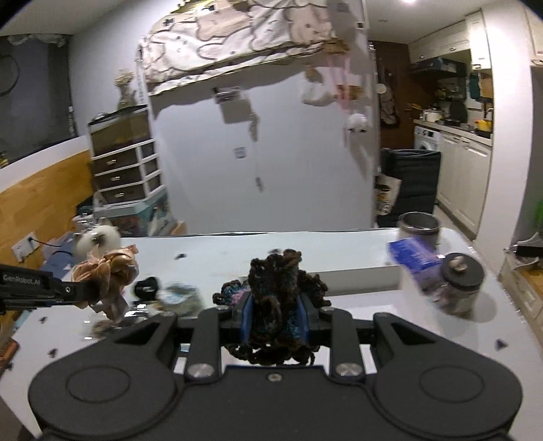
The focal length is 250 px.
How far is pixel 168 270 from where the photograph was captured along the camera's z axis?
60.4 cm

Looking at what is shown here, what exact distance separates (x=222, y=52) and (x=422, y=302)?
1233 mm

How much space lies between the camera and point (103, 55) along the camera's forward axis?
0.957 meters

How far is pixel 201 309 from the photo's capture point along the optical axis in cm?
47.8

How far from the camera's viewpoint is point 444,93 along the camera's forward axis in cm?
227.9

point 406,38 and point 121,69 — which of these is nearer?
point 121,69

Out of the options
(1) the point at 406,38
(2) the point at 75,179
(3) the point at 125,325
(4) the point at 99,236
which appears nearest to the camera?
(3) the point at 125,325

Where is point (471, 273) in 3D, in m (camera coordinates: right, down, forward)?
(0.346, 0.067, 0.347)

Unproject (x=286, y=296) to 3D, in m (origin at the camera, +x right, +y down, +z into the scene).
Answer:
(0.004, 0.028, 0.113)

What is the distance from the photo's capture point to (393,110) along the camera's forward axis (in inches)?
108.13

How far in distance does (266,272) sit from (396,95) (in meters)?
3.496

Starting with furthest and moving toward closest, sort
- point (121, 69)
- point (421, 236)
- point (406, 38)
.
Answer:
point (406, 38) > point (121, 69) > point (421, 236)

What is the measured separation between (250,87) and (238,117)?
164mm

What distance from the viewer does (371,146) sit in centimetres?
112.9

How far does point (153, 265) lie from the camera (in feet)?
2.074

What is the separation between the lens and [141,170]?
109.4 centimetres

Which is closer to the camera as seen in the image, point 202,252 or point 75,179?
point 202,252

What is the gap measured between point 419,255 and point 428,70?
287.3cm

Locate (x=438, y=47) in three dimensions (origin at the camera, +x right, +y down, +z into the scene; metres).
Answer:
(1.668, -1.942, 1.637)

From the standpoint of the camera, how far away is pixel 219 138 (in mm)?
1199

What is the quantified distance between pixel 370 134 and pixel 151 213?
1.181 metres

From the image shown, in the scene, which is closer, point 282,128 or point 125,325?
point 125,325

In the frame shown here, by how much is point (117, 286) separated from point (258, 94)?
1.136 metres
